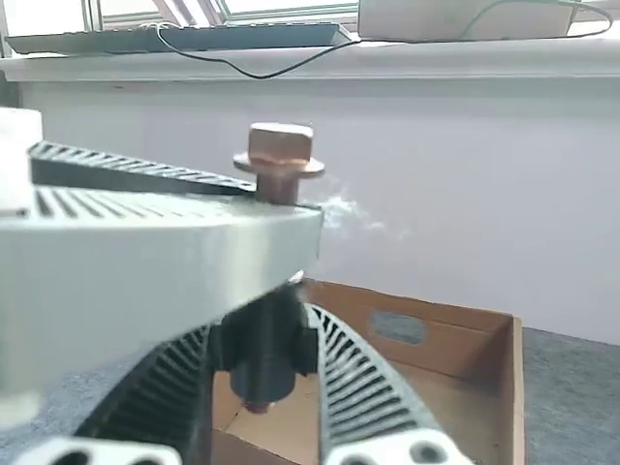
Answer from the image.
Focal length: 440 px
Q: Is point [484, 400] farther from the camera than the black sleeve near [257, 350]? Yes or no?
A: Yes.
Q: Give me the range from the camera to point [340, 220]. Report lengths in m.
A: Approximately 0.518m.
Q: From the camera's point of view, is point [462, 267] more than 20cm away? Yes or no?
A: Yes.
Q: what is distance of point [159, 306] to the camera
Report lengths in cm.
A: Approximately 6.3cm.
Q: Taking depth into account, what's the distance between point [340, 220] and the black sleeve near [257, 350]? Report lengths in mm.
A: Approximately 410mm.
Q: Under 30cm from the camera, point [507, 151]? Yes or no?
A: No.
